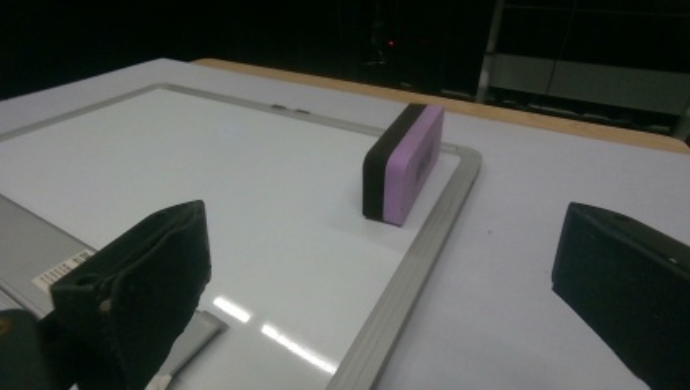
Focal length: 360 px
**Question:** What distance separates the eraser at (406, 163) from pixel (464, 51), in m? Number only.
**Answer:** 1.684

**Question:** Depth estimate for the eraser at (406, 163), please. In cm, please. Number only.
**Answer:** 22.5

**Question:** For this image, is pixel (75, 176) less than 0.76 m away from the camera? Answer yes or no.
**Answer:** yes

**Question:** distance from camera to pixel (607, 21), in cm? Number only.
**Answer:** 134.5

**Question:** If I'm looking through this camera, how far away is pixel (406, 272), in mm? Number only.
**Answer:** 210

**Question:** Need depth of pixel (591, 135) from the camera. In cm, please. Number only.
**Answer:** 41.1

